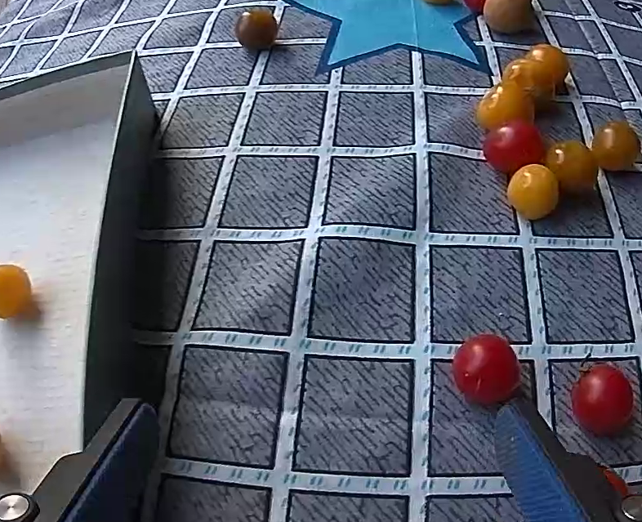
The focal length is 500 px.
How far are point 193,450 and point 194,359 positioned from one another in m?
0.03

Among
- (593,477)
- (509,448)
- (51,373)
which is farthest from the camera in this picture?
(51,373)

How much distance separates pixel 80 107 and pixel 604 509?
25.4cm

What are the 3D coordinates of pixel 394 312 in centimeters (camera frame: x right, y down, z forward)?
(2.4, 1.7, 16.3)

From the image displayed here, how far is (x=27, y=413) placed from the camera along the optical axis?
0.15m

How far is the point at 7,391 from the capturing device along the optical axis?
5.95 inches

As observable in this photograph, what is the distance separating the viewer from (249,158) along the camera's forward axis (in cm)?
20.5

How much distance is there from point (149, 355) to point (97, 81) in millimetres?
136

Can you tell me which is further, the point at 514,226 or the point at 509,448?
the point at 514,226

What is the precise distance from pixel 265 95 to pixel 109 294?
125 mm

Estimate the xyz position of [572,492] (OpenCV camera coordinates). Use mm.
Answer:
(45, 41, 75)

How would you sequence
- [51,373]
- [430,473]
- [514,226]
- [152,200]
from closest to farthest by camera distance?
[430,473], [51,373], [514,226], [152,200]

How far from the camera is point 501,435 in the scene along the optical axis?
109 millimetres

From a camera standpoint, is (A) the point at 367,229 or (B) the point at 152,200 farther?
(B) the point at 152,200

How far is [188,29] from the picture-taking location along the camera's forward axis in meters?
0.27

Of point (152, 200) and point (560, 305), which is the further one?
point (152, 200)

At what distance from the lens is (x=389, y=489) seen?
0.434 ft

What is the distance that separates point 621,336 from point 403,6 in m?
0.22

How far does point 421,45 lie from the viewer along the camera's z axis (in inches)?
9.55

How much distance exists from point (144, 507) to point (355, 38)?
0.775 ft

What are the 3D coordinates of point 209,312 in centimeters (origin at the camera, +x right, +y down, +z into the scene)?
(-3.8, 1.7, 16.7)

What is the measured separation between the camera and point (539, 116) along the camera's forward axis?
8.19 inches

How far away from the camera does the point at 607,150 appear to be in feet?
0.59
